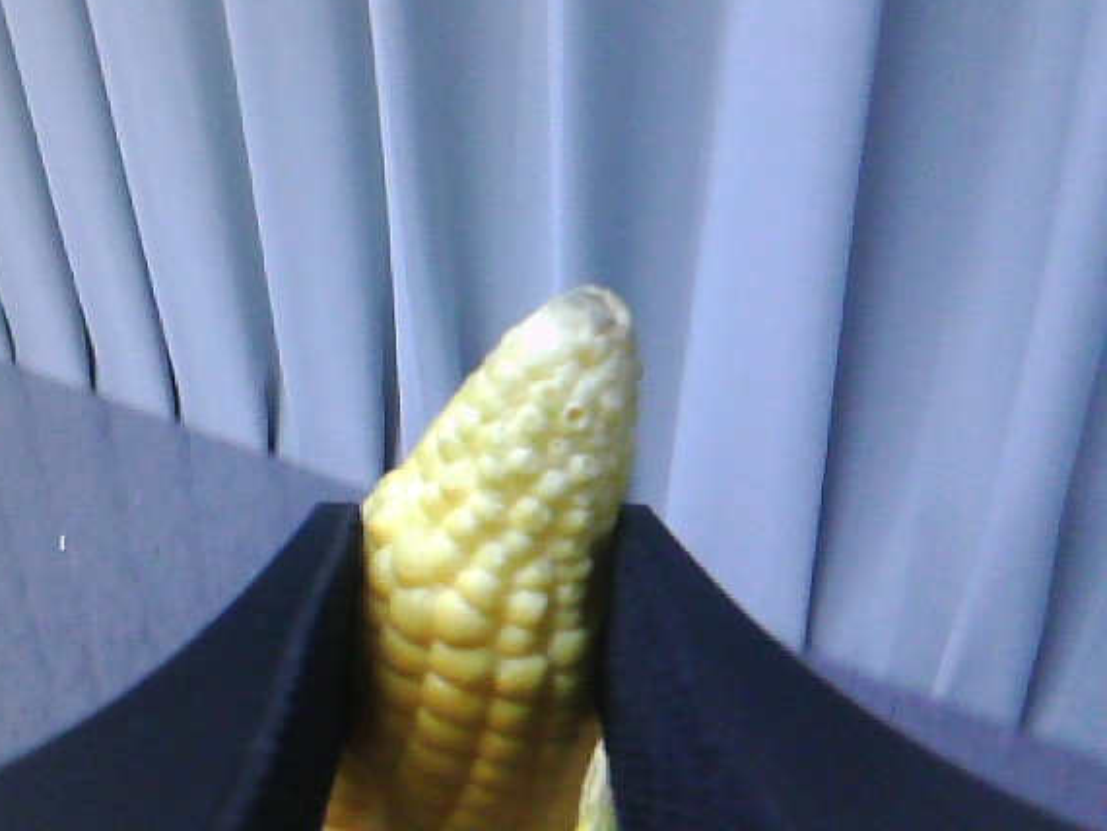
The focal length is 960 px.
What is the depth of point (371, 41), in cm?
66.1
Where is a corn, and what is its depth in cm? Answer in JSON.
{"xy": [488, 531], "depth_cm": 9.6}
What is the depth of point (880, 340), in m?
0.55
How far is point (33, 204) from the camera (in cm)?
92.4
